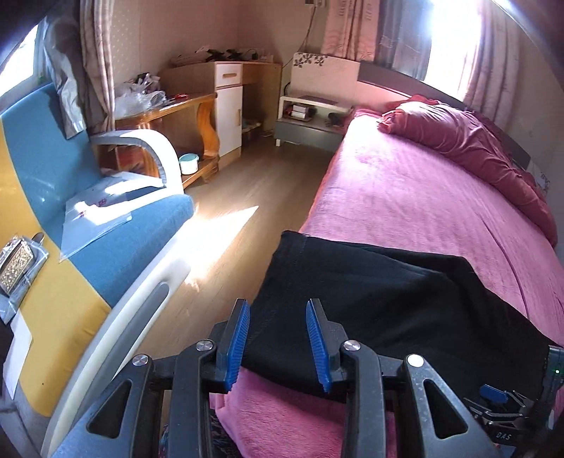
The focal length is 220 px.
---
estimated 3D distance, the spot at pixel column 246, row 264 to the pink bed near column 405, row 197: 62.5 centimetres.
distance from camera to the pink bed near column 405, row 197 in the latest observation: 43.4 centimetres.
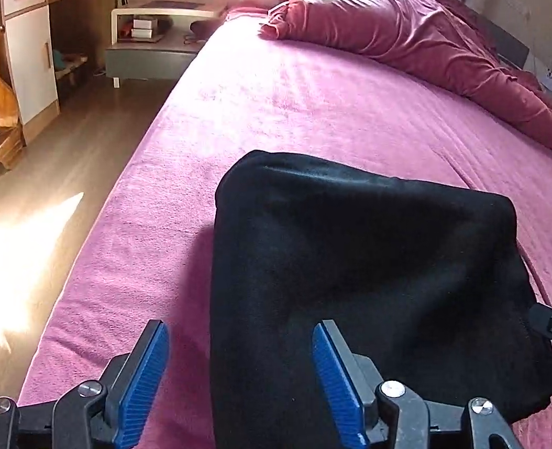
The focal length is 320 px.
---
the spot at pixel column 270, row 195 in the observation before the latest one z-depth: 119.3 centimetres.
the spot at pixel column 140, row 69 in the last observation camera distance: 131.8 centimetres.
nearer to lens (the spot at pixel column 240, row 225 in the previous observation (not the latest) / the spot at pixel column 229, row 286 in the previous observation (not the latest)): The spot at pixel column 229, row 286 in the previous observation (not the latest).
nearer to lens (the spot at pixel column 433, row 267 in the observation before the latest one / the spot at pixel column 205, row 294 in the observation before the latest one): The spot at pixel column 433, row 267 in the observation before the latest one.
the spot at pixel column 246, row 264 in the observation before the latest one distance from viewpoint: 85.4 centimetres.
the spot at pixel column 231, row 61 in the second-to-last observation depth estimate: 92.7 centimetres.
